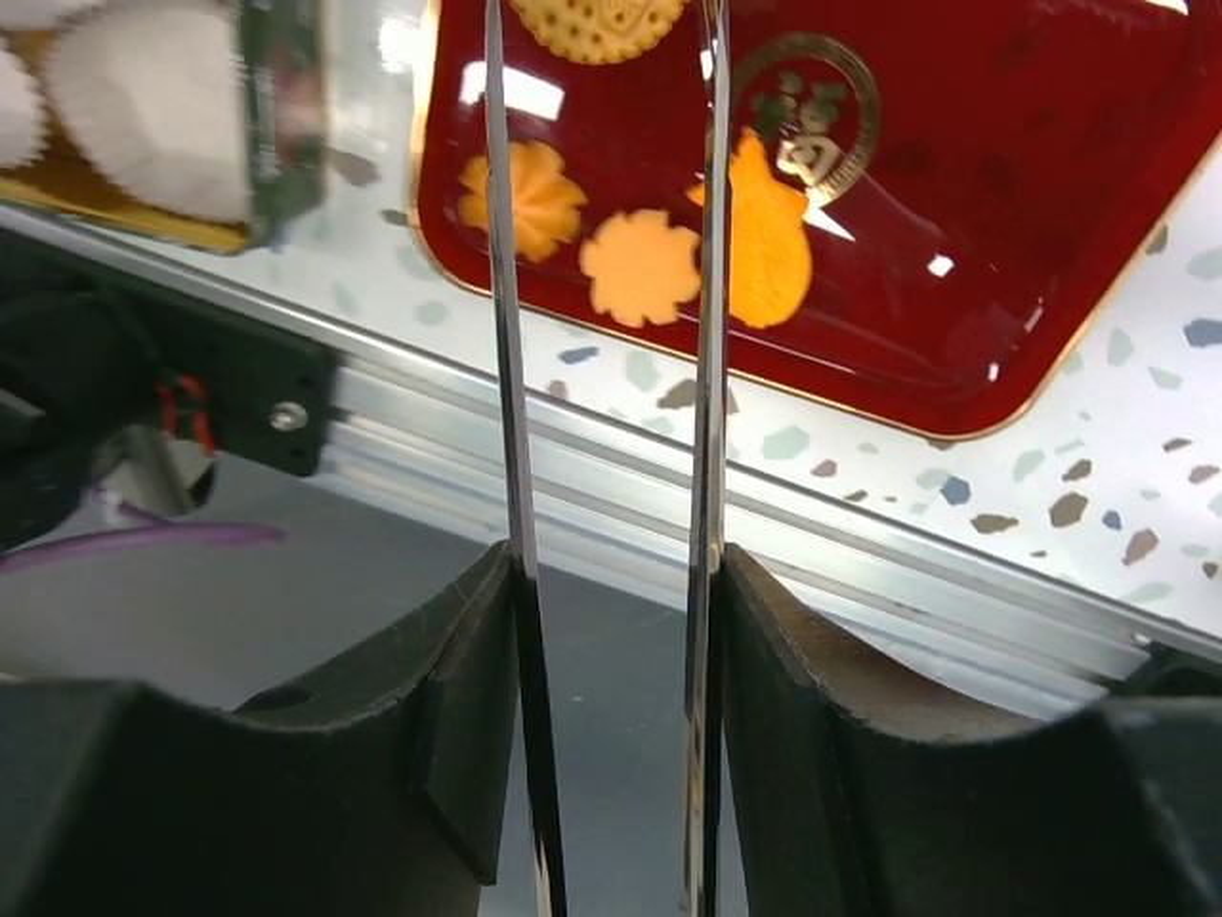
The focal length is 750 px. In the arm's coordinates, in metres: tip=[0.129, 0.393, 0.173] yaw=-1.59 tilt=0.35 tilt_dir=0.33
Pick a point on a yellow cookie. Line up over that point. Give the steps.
Yellow cookie: pixel (579, 29)
Going straight down, the gripper lands at: (673, 307)
Error right in the image ~ -0.023 m
Error up in the image ~ 0.090 m
Image right, in the arm's axes = (cos(yaw), sin(yaw)) = (cos(-1.59), sin(-1.59)) = (-0.019, -1.000)
Image up, in the arm's axes = (-sin(yaw), cos(yaw)) = (1.000, -0.019)
Move = error right * image right + error up * image up = -0.023 * (-0.019, -1.000) + 0.090 * (1.000, -0.019) = (0.090, 0.021) m
Target = tip + move = (0.129, 0.393) + (0.090, 0.021) = (0.219, 0.414) m
Length of the move = sqrt(0.090**2 + 0.021**2) = 0.092 m
Lined up before the move (within 0.02 m)? 0.092 >= 0.02, so no
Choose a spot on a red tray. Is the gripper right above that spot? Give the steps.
Red tray: pixel (1016, 138)
Going straight down, the gripper lands at: (673, 307)
Error right in the image ~ 0.110 m
Error up in the image ~ 0.058 m
Image right, in the arm's axes = (cos(yaw), sin(yaw)) = (cos(-1.59), sin(-1.59)) = (-0.019, -1.000)
Image up, in the arm's axes = (-sin(yaw), cos(yaw)) = (1.000, -0.019)
Move = error right * image right + error up * image up = 0.110 * (-0.019, -1.000) + 0.058 * (1.000, -0.019) = (0.056, -0.111) m
Target = tip + move = (0.129, 0.393) + (0.056, -0.111) = (0.185, 0.282) m
Length of the move = sqrt(0.056**2 + (-0.111)**2) = 0.124 m
Lined up (within 0.02 m)? 0.124 >= 0.02, so no
